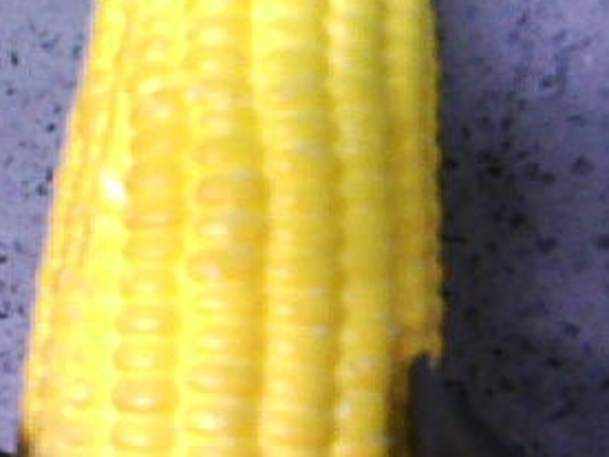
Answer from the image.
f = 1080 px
**Question:** Work out how far the point at [107, 60] is from the camera's viewpoint.
**Answer:** Maybe 0.120 metres.

**Question:** What's the depth to the point at [146, 182]?
**Answer:** Maybe 0.105 metres.

**Question:** Is the point at [590, 78] less than 0.1 metres out from the lens? Answer yes or no.
**Answer:** no

**Question:** Could you check which is nearer to the camera, the point at [296, 383] or the point at [398, 56]?
**Answer:** Should be the point at [296, 383].

**Question:** Would you say the point at [248, 263] lies more than 0.06 metres from where the camera is? Answer yes or no.
**Answer:** yes

**Question:** Need depth of the point at [274, 111] from the camera.
**Answer:** 0.108 metres, roughly.

